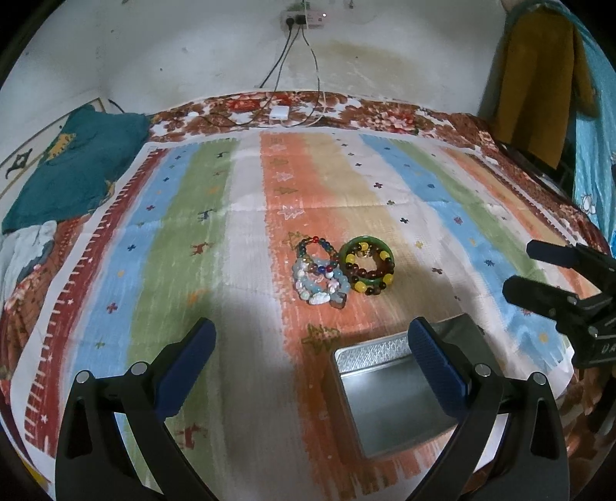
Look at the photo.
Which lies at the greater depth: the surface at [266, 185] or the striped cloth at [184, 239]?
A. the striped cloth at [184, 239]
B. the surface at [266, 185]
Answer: B
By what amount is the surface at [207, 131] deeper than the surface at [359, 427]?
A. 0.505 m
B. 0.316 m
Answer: A
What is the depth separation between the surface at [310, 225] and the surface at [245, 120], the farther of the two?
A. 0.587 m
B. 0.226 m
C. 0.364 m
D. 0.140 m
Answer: C
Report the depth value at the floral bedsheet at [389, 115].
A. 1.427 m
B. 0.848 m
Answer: B
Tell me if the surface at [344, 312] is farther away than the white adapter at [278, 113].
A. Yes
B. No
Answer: B
